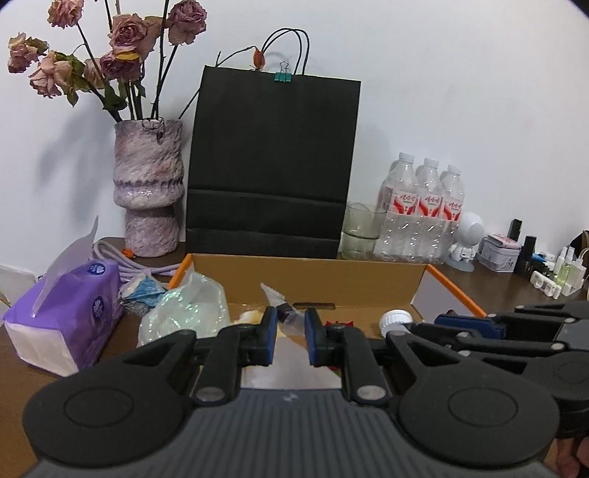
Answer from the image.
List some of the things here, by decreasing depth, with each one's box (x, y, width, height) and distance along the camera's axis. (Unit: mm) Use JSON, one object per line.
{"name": "clear drinking glass", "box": [342, 202, 44, 58], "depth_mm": 517}
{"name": "clear plastic bottle", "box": [437, 165, 28, 96], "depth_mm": 514}
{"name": "clear plastic bottle", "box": [415, 158, 29, 104], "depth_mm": 514}
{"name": "clear plastic bottle", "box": [374, 153, 45, 108], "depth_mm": 502}
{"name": "black paper bag", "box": [186, 67, 174, 191], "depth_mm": 410}
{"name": "stone flower vase", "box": [113, 120, 71, 137], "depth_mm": 384}
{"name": "white bottle cap", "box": [379, 309, 34, 29], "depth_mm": 297}
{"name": "dried pink rose", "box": [83, 58, 21, 32], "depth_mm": 292}
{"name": "dried pink rose", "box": [99, 52, 42, 30], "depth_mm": 247}
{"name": "crumpled plastic bag", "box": [138, 272, 92, 74], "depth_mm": 171}

